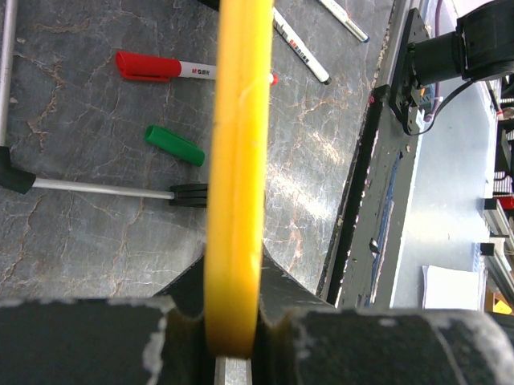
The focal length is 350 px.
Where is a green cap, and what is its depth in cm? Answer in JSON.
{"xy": [161, 136], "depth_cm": 21.8}
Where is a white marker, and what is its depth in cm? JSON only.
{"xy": [288, 34], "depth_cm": 31.5}
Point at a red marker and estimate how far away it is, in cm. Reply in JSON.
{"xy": [141, 67], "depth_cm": 21.0}
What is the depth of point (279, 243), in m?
0.302
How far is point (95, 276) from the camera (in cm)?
19.4
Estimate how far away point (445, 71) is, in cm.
47.7
